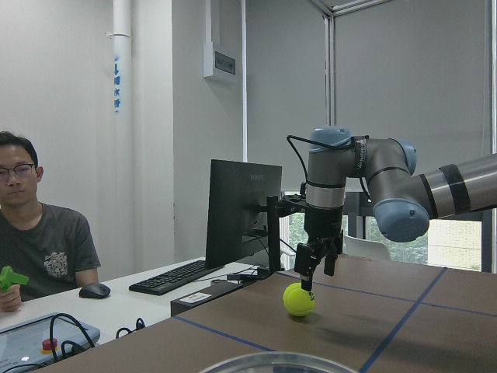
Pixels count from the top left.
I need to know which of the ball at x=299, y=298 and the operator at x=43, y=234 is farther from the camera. The operator
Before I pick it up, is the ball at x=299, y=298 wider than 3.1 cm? Yes
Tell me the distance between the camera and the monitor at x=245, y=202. 119.6 cm
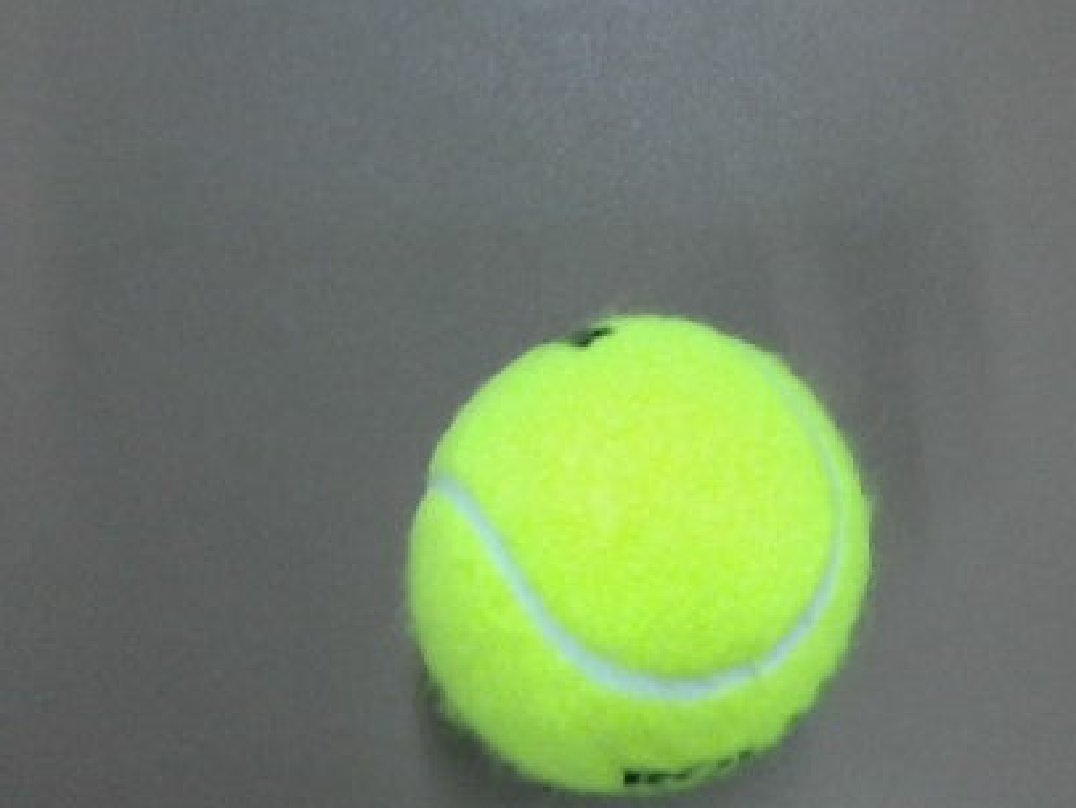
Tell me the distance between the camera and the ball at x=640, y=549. 15.3 cm
